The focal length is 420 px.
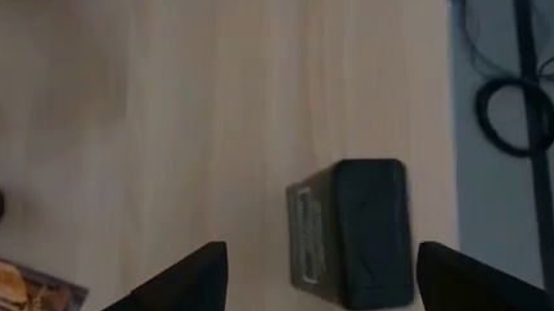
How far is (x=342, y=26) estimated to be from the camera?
0.266 metres

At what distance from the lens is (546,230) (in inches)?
52.05

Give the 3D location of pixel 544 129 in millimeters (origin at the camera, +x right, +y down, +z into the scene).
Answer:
(904, -89, 1395)

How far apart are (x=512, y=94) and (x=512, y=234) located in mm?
467

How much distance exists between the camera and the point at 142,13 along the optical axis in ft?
0.790

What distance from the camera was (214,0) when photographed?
0.251 meters

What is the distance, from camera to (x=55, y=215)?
342 millimetres

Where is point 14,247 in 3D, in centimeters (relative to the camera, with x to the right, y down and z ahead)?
(-21.0, 7.4, 33.1)

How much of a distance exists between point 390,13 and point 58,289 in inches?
12.71

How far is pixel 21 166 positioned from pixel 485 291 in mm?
367

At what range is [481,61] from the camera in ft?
4.571

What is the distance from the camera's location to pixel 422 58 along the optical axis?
274 millimetres

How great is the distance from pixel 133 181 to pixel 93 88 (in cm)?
18.4

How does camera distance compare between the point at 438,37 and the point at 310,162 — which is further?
the point at 438,37

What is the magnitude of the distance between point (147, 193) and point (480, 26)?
1484mm

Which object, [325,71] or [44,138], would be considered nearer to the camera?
[325,71]

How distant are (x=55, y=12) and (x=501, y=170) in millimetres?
1335

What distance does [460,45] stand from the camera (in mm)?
1386

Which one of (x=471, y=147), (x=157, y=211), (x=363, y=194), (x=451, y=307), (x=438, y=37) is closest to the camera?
(x=451, y=307)

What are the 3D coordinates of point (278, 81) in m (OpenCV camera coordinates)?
(0.001, -0.043, 0.250)

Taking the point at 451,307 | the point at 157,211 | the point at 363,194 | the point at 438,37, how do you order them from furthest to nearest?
the point at 438,37 → the point at 157,211 → the point at 363,194 → the point at 451,307

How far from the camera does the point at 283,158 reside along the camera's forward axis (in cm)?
24.1

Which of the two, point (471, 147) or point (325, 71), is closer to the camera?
point (325, 71)
